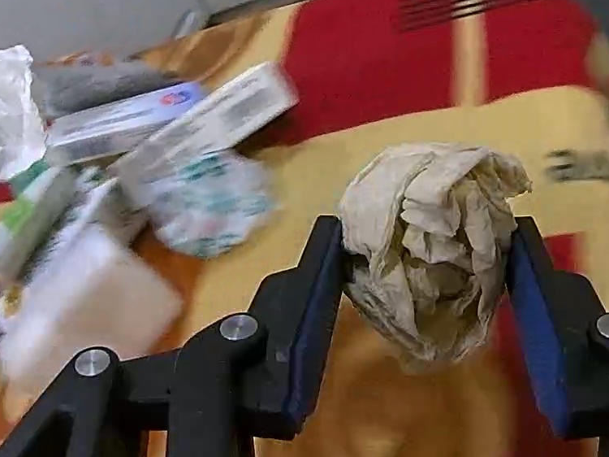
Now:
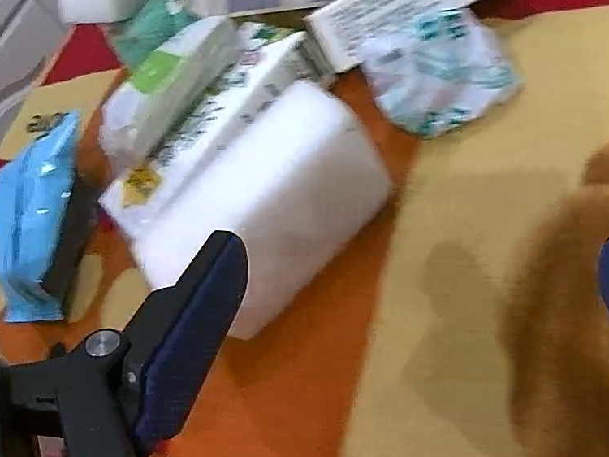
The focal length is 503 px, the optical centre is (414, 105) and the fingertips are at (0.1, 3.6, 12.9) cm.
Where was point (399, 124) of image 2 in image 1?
[178, 251]
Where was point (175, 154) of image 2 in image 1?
[33, 278]
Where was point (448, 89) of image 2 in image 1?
[215, 219]
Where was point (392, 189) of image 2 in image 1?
[182, 302]
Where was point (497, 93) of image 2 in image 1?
[256, 219]
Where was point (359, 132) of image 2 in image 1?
[134, 264]
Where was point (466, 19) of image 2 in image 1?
[228, 158]
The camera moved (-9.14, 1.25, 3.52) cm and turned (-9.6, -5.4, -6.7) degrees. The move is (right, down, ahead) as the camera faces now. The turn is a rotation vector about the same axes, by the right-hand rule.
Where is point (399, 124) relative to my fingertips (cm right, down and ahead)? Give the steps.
Same point in image 1: (178, 251)
Lens distortion: too large to triangulate
Depth ≈ 20.2 cm
Right of the camera = (x - centre x) · depth / focal length = (399 - 414) · 20.2 / 503 = -0.6 cm
Down from the camera = (y - centre y) · depth / focal length = (124 - 105) · 20.2 / 503 = 0.8 cm
From the fingertips = (right, down, depth) - fingertips = (-0.6, 0.8, 20.2) - (0.1, 3.6, 12.9) = (-0.7, -2.8, 7.3) cm
If I closed now, would that point be between the fingertips? no
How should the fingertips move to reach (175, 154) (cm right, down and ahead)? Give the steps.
Same point in image 1: (33, 278)
Lens distortion: too large to triangulate
Depth ≈ 19.7 cm
Right of the camera ≈ -10.2 cm
Down from the camera ≈ 2.1 cm
From the fingertips = (right, down, depth) - fingertips = (-10.2, 2.1, 19.7) - (0.1, 3.6, 12.9) = (-10.3, -1.5, 6.8) cm
If I closed now, would that point be between the fingertips? no
